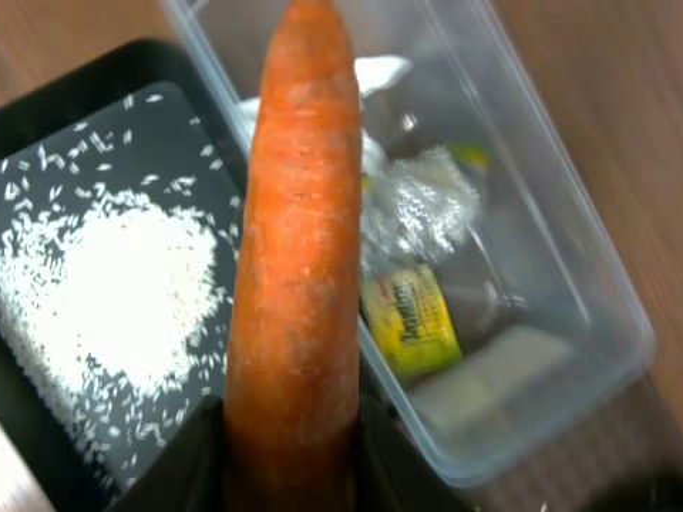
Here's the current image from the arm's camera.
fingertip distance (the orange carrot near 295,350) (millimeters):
25
